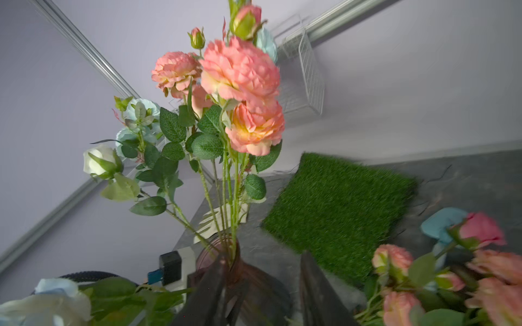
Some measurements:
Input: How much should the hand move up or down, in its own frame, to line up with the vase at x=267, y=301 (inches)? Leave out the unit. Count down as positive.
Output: 12.8
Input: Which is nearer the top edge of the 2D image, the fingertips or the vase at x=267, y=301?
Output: The fingertips.
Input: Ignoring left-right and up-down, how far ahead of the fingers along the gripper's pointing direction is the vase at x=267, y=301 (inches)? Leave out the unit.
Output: 6.0
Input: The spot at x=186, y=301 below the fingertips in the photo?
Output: Yes.
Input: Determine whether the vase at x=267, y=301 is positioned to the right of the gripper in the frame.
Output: Yes.
